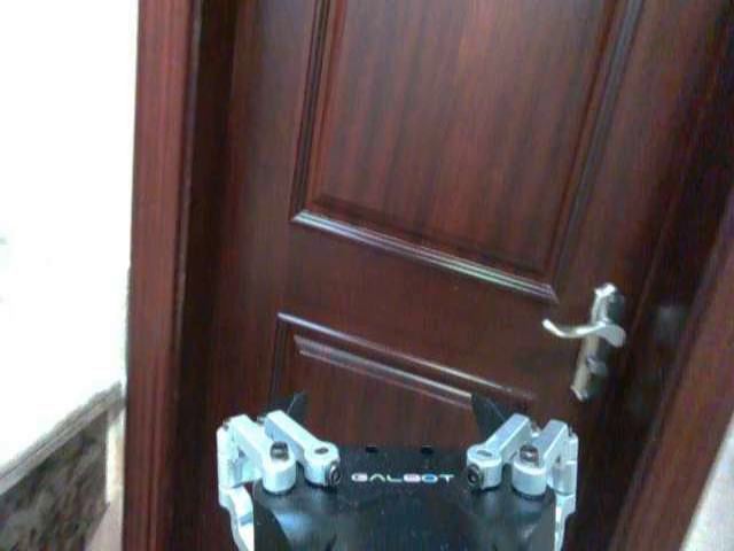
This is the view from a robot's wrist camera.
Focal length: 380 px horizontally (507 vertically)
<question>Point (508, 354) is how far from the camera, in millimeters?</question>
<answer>Point (508, 354) sits about 600 mm away.</answer>
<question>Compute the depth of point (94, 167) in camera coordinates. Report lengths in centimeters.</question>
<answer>It's about 53.4 cm away.</answer>
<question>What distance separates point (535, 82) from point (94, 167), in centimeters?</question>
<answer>The distance is about 63.7 cm.</answer>
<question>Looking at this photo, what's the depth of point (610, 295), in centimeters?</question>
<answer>Roughly 56.2 cm from the viewpoint.</answer>
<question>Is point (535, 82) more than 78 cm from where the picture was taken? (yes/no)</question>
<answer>No</answer>
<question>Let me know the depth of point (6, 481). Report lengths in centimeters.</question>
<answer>The depth is 40.4 cm.</answer>
